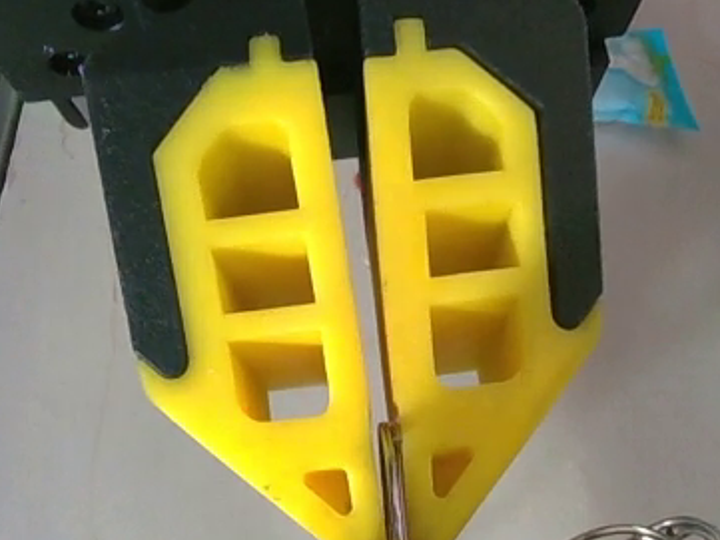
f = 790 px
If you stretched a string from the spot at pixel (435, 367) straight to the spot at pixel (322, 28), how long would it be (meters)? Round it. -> 0.05 meters
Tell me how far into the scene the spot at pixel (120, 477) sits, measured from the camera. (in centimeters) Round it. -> 29 centimeters
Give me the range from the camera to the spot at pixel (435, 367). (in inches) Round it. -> 4 inches
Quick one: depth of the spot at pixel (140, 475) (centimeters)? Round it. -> 29 centimeters
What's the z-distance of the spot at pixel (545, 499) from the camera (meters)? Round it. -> 0.31 meters
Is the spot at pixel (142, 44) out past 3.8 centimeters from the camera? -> Yes
